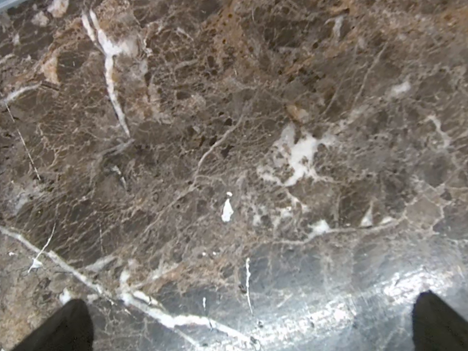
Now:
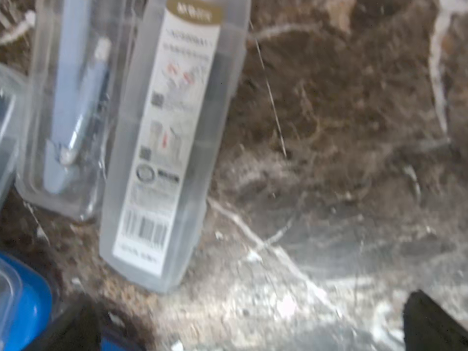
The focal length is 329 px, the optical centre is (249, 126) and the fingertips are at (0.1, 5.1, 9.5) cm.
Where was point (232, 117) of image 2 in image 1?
[1, 162]
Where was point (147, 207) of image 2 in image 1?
out of view
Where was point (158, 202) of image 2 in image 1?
out of view
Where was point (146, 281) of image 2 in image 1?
out of view
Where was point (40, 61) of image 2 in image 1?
out of view
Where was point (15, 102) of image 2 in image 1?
out of view
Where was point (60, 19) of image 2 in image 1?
out of view
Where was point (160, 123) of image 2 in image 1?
out of view
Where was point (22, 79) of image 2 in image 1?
out of view
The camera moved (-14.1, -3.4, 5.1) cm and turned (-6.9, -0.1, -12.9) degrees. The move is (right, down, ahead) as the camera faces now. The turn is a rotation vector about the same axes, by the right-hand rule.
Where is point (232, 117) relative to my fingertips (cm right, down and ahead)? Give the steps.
Match in image 1: (1, 162)
Lens distortion: small
With the camera's turn undone = (1, 162) rotated by (6.9, 0.1, 12.9) degrees = (4, 66)
Disparity in x = 4 − 232 = -228 px
Pixels from centre = 4 − 249 = -245 px
Depth = (focal length × move right − pixels from centre × move ahead) ÷ disparity = (329 × (-14.1) − (-245) × 5.1) ÷ (-228) = (-4638.9 − (-1249.5)) ÷ (-228) = -3389.4 ÷ (-228) = 14.9 cm
Right of the camera = (x − centre x) × depth ÷ focal length = (232 − 249) × 14.9 ÷ 329 = -0.8 cm
Down from the camera = (y − centre y) × depth ÷ focal length = (117 − 126) × 14.9 ÷ 329 = -0.4 cm
Offset = (right, down, depth) − fingertips = (-0.8, -0.4, 14.9) − (0.1, 5.1, 9.5) = (-0.9, -5.5, 5.4) cm
Between the fingers? no
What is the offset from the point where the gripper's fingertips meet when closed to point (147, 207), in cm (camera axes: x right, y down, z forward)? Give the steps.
Match in image 1: out of view, so can't triangulate
Depth by eye ≈ 14.2 cm
Right of the camera ≈ -4.4 cm
Down from the camera ≈ 3.3 cm
Offset = (right, down, depth) − fingertips = (-4.4, 3.3, 14.2) − (0.1, 5.1, 9.5) = (-4.5, -1.8, 4.7) cm
Between the fingers? no
